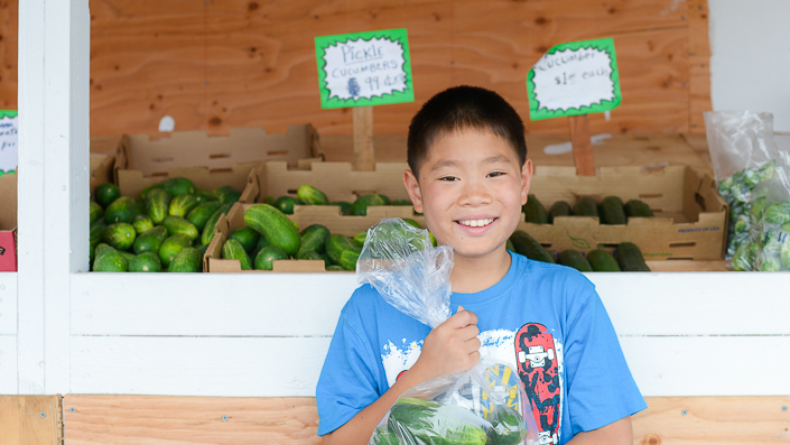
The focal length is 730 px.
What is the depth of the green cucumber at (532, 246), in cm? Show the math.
Edge pixels: (515, 230), (554, 263)
Actual size ≈ 16.2 cm
Size in pixels = √((554 - 515)² + (263 - 230)²) = 51 px
Distance from the camera = focal length · actual size / size in pixels = 730 · 16.2 / 51 = 231.9 cm
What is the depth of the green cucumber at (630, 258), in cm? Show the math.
Edge pixels: (617, 245), (650, 271)
Actual size ≈ 12.9 cm
Size in pixels = √((650 - 617)² + (271 - 245)²) = 42 px
Distance from the camera = focal length · actual size / size in pixels = 730 · 12.9 / 42 = 224.2 cm
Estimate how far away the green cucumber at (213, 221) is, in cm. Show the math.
Edge pixels: (229, 202), (203, 244)
Actual size ≈ 15.8 cm
Size in pixels = √((229 - 203)² + (244 - 202)²) = 49 px
Distance from the camera = focal length · actual size / size in pixels = 730 · 15.8 / 49 = 235.4 cm
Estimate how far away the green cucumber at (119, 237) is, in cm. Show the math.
Edge pixels: (102, 234), (136, 234)
Actual size ≈ 10.4 cm
Size in pixels = 136 - 102 = 34 px
Distance from the camera = focal length · actual size / size in pixels = 730 · 10.4 / 34 = 223.3 cm
